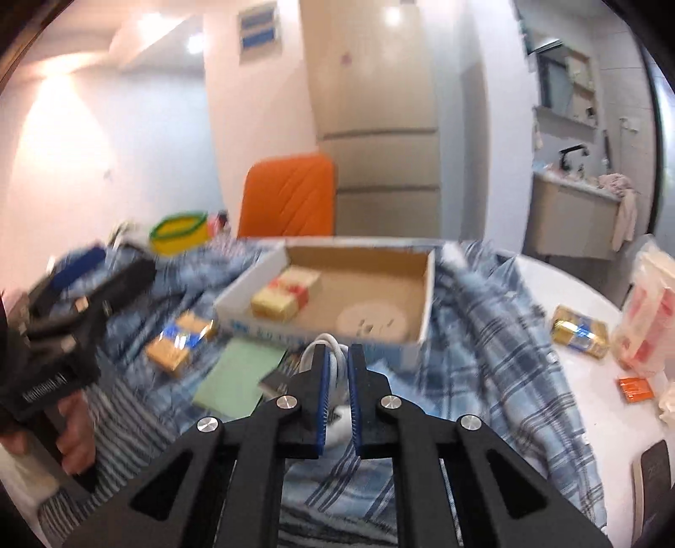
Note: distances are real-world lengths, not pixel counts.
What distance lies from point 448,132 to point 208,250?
1483 mm

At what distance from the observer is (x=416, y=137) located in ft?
2.943

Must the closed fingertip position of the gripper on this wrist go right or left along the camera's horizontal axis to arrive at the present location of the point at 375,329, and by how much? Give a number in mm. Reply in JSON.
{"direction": "right", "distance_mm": 38}

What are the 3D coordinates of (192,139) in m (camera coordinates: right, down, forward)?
(-1.839, -1.841, 2.537)

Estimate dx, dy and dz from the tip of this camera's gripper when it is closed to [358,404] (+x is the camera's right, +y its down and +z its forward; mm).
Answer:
(5, 1, -54)

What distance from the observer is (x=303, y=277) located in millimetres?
355

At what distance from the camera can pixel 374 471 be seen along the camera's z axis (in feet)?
0.492

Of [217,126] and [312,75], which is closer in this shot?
[312,75]

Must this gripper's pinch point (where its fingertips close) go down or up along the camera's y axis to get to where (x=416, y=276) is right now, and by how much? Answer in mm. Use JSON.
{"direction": "up", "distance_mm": 49}

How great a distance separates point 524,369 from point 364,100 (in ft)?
3.502

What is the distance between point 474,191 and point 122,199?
3.246 metres

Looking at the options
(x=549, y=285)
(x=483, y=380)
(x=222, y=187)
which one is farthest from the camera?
(x=222, y=187)

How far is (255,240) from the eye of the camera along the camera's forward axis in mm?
571

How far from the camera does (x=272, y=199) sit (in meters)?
0.651

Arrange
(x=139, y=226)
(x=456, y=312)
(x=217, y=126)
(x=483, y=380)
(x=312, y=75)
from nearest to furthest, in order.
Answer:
1. (x=483, y=380)
2. (x=456, y=312)
3. (x=139, y=226)
4. (x=312, y=75)
5. (x=217, y=126)

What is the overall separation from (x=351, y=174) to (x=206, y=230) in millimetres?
719

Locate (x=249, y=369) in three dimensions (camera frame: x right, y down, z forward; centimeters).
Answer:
(-8.9, 8.6, 24.4)

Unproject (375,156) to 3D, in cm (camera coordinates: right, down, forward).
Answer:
(15.7, -53.3, 97.6)

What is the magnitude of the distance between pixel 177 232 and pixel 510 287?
0.604m

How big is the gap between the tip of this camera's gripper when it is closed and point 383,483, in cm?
11.0

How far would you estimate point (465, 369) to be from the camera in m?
0.214

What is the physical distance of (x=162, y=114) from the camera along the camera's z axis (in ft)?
6.713

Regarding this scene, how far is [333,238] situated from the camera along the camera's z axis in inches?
21.40

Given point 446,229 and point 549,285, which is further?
point 446,229

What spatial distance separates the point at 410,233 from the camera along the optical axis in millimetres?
1127

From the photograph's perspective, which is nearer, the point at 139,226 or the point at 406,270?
the point at 406,270

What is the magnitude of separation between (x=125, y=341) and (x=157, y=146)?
3.118 metres
